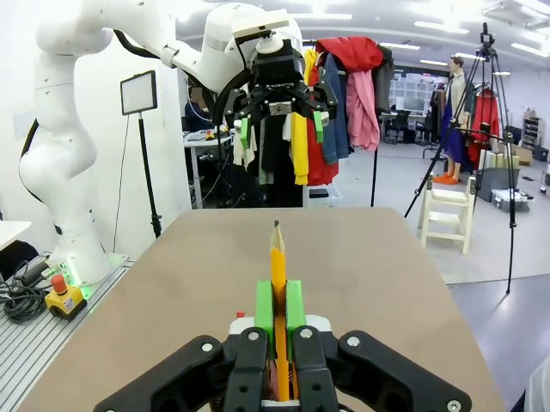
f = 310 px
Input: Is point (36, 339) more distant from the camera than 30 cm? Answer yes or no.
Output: yes
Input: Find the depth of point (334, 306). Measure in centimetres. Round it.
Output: 46 cm
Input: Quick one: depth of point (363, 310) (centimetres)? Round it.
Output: 45 cm
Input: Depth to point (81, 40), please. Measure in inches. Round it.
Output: 20 in
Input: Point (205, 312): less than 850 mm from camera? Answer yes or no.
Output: yes
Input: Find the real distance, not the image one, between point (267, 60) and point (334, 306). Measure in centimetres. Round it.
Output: 38 cm
